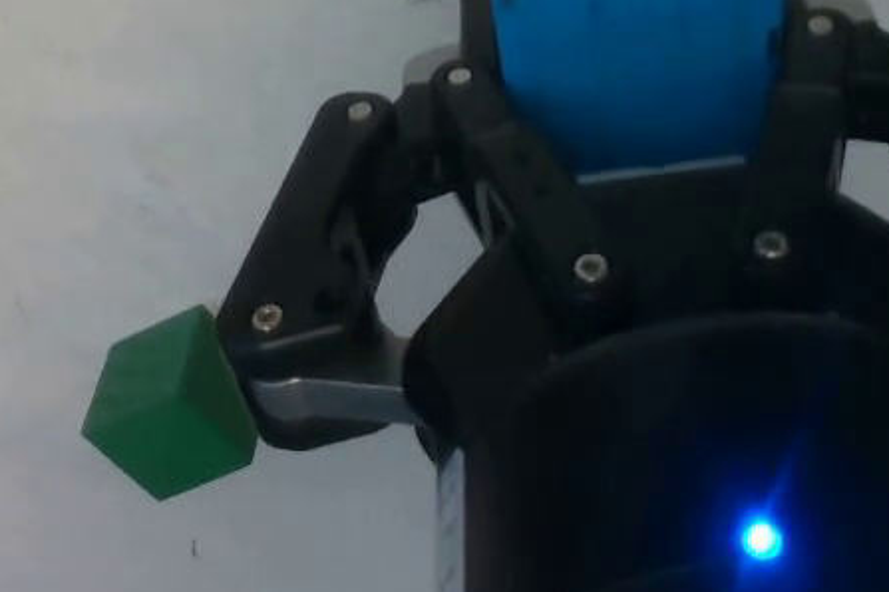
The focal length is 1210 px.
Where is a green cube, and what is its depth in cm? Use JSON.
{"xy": [170, 420], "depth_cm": 47.5}
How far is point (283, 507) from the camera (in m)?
0.586
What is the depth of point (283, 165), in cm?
46.3
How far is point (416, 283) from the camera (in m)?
0.497
